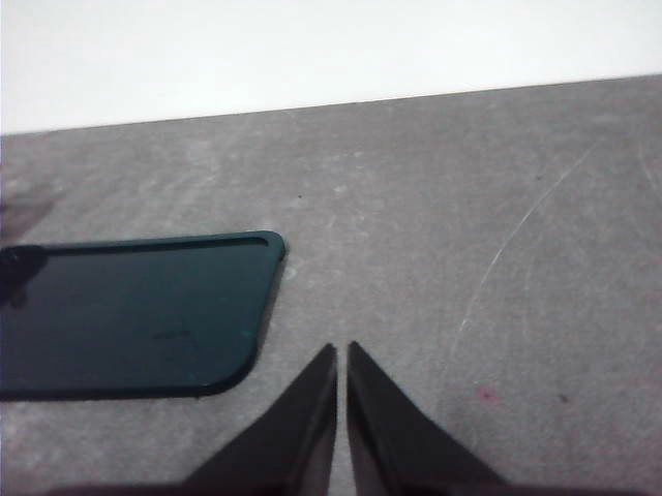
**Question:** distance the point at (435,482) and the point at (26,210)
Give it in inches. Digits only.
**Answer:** 22.1

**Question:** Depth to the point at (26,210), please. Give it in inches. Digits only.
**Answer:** 19.7

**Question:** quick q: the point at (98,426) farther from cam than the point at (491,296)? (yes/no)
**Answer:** No.

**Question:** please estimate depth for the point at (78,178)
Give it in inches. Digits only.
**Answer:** 22.1

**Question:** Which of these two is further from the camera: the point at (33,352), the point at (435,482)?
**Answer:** point at (33,352)

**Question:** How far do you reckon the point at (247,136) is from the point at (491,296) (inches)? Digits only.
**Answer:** 16.6

